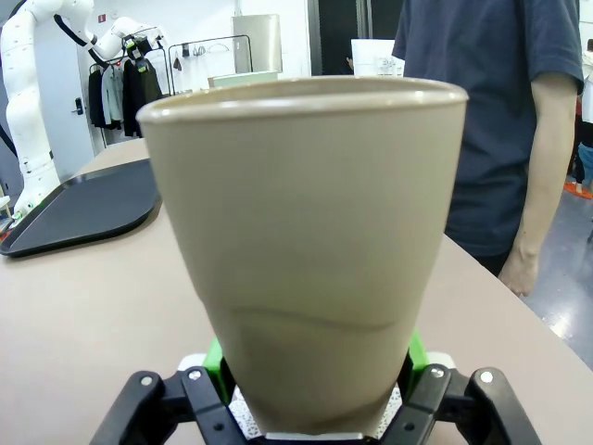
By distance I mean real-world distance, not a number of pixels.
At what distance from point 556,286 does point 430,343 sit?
73.80 inches

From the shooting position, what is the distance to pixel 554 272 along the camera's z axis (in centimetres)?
156.8

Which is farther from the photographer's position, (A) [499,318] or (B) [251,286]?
(A) [499,318]

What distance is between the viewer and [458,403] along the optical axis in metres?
0.083

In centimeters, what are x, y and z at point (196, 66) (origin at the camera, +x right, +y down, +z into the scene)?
(-127.1, -210.1, 368.1)

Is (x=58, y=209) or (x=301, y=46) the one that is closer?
(x=58, y=209)

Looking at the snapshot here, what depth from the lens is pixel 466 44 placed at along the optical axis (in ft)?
1.345

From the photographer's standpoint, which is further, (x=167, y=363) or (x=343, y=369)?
(x=167, y=363)

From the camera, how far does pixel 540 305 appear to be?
1356mm

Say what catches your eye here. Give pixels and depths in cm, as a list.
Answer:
- cup [306, 250]: 5.9 cm

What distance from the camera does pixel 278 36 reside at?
3.777 metres

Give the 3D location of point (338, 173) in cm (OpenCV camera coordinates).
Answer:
(0.6, -0.9, 5.0)

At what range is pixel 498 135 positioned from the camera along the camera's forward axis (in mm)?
441

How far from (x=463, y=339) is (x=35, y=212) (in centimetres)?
63.8

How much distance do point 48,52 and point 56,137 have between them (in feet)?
3.717

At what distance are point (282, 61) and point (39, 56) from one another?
3.237m

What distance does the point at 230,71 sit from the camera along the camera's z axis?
3.840m

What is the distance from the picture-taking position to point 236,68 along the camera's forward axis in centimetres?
383.7
